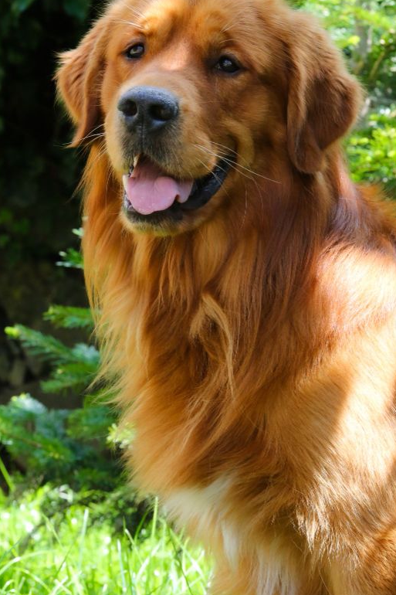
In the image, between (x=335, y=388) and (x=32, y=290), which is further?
(x=32, y=290)

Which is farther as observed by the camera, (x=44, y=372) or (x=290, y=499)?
(x=44, y=372)

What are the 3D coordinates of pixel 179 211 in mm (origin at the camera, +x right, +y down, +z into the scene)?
(-59, -275, 2780)

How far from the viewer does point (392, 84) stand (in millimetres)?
4225

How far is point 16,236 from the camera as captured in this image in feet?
21.1

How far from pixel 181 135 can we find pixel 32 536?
261 cm

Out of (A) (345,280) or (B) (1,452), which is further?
(B) (1,452)

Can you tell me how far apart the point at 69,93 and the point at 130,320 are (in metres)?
0.92

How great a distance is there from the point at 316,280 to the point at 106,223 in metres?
0.83

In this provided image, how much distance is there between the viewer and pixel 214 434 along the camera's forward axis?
2.61m

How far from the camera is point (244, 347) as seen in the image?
272 cm

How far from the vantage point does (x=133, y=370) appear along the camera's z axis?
302cm

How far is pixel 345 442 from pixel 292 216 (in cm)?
77

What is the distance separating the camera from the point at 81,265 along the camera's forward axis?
411 centimetres

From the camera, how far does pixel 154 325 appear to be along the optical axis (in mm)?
2921

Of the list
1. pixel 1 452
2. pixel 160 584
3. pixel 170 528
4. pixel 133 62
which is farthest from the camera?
pixel 1 452

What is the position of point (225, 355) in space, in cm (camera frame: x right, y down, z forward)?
(9, 18, 273)

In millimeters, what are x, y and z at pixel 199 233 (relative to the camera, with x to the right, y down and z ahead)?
(5, -210, 2873)

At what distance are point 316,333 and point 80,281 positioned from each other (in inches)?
161

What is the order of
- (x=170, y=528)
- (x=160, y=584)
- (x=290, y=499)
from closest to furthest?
1. (x=290, y=499)
2. (x=160, y=584)
3. (x=170, y=528)

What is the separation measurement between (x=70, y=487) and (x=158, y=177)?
2.45 metres

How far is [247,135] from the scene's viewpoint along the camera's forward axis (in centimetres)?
278

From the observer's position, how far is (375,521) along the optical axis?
2.42 metres
